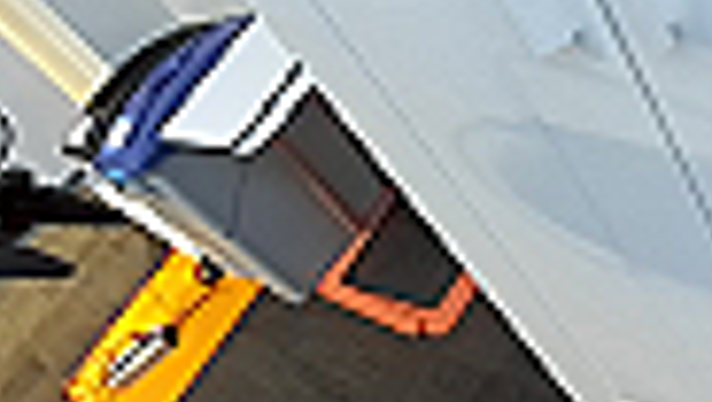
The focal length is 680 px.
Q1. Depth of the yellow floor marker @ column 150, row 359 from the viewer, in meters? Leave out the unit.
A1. 2.065

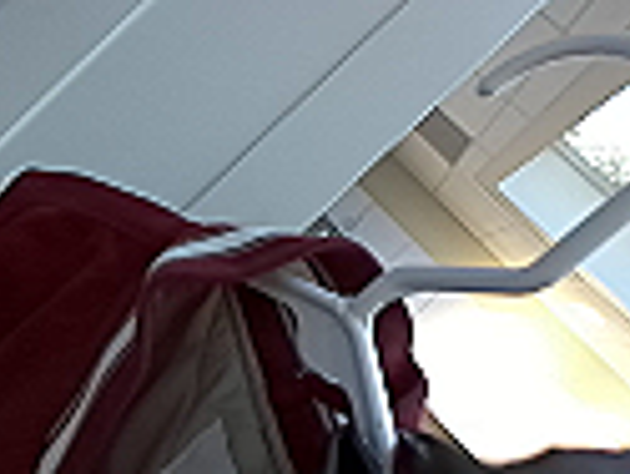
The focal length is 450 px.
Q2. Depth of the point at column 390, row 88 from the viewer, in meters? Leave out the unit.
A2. 0.450

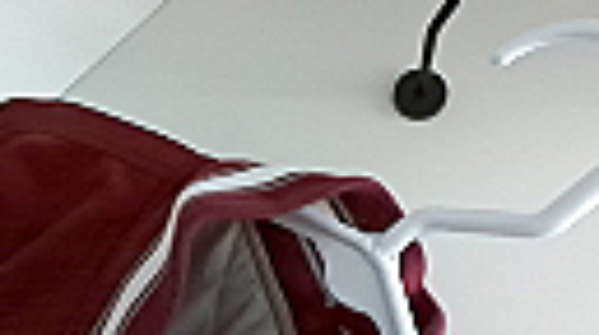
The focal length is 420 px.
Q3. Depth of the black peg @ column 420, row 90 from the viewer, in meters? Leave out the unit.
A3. 0.340

